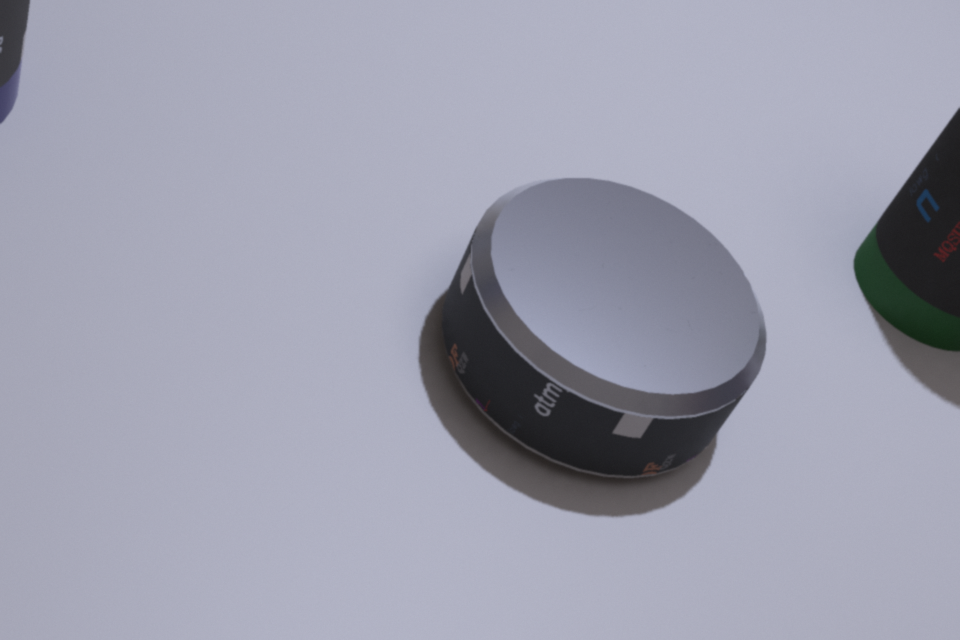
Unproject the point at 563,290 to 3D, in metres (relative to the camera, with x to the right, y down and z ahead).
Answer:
(0.022, -0.008, 0.387)

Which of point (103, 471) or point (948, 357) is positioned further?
point (948, 357)

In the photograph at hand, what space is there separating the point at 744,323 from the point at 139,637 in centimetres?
17.8

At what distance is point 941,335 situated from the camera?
473mm

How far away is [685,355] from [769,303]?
0.294 feet

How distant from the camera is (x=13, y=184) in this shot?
39.8cm

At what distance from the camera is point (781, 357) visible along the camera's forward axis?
0.451m

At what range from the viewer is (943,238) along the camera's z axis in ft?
1.486

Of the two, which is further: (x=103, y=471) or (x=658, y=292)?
(x=658, y=292)

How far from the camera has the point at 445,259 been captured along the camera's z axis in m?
0.432

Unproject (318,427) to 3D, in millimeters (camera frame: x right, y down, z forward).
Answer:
(-41, 27, 377)

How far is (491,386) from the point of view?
0.385 meters

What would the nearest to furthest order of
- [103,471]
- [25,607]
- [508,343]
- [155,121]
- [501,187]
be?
[25,607], [103,471], [508,343], [155,121], [501,187]

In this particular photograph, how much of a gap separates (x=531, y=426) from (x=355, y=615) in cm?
7.0

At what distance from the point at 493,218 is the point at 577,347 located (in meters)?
0.046

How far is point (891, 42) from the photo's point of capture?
597 millimetres

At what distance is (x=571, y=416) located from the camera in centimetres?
37.6
